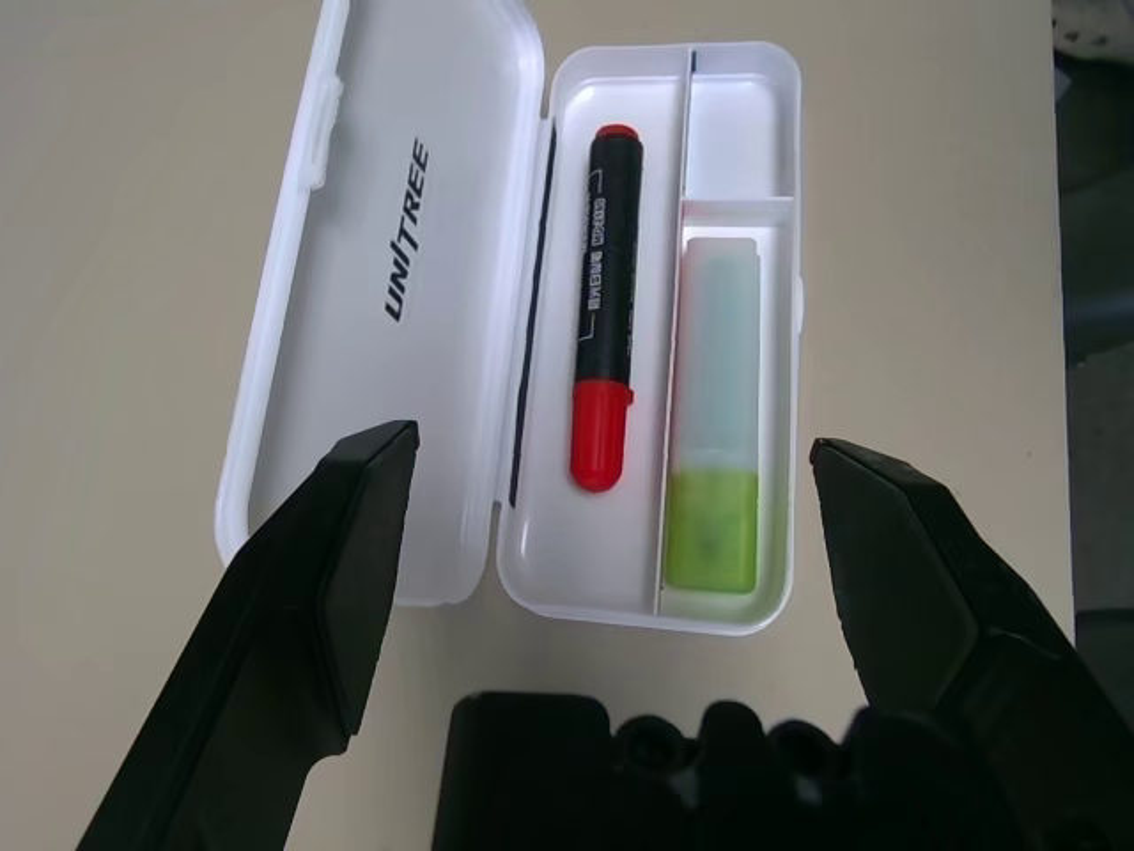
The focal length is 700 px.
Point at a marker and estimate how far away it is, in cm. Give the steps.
Position in the image: (605, 394)
Opposite edges: (580, 307), (631, 309)
Apparent size = √((631 − 580)² + (309 − 307)²) = 51 px
True size ≈ 1.6 cm
Depth = focal length × true size / apparent size = 700 × 1.6 / 51 = 22.0 cm
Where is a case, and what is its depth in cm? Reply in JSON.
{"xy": [419, 300], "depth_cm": 19.7}
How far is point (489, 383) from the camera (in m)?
0.220
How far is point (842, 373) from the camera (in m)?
0.219
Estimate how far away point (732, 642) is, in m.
0.200
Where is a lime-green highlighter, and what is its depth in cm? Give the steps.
Position in the image: (714, 435)
Opposite edges: (709, 590), (718, 238)
Apparent size = √((718 − 709)² + (590 − 238)²) = 352 px
True size ≈ 11.5 cm
Depth = focal length × true size / apparent size = 700 × 11.5 / 352 = 22.9 cm
